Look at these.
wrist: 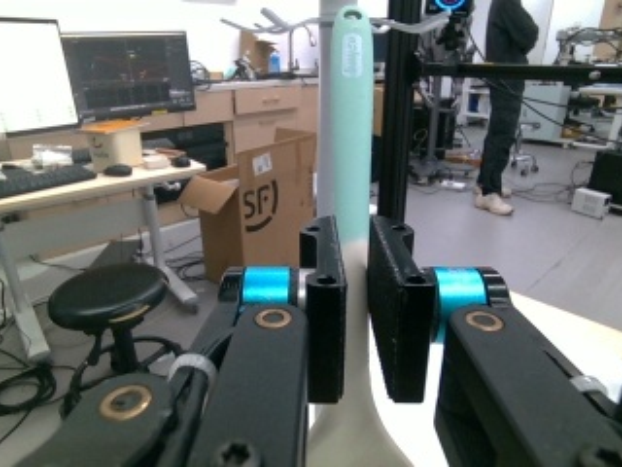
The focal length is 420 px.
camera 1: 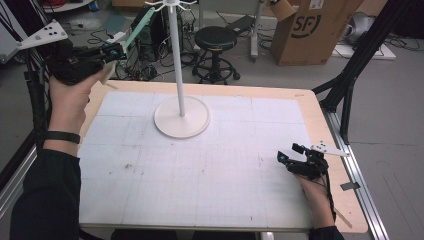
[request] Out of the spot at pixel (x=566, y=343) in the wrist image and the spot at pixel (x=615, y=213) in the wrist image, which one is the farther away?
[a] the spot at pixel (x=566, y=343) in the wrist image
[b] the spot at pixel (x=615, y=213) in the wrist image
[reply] [b] the spot at pixel (x=615, y=213) in the wrist image
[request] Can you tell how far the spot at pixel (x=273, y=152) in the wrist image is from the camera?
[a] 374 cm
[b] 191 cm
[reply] [b] 191 cm
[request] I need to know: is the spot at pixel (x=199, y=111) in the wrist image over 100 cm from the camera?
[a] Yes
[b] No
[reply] [a] Yes
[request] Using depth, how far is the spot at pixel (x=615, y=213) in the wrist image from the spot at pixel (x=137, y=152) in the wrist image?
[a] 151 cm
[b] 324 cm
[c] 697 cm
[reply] [b] 324 cm
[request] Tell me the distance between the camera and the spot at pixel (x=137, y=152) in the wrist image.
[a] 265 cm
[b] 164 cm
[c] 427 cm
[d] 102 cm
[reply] [b] 164 cm
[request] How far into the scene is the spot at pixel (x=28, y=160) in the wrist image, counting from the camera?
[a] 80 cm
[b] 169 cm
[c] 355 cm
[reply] [b] 169 cm
